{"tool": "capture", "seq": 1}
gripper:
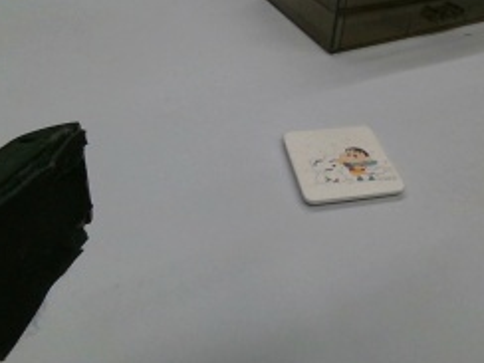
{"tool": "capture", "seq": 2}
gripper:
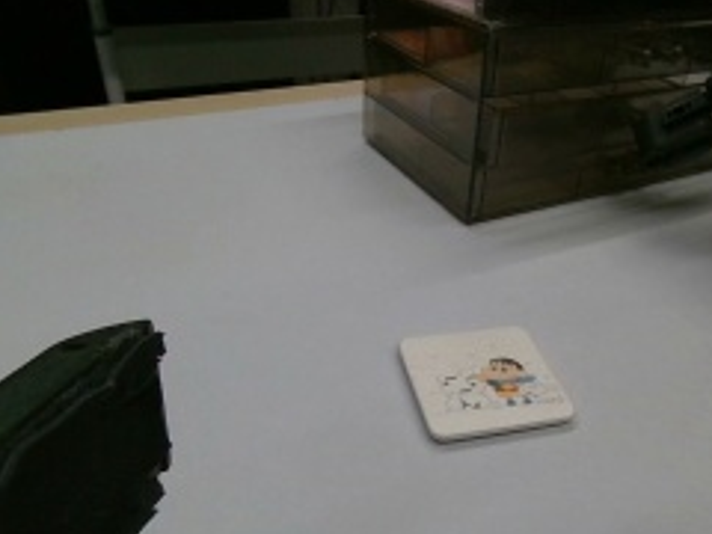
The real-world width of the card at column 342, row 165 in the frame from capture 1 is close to 5.8 centimeters.
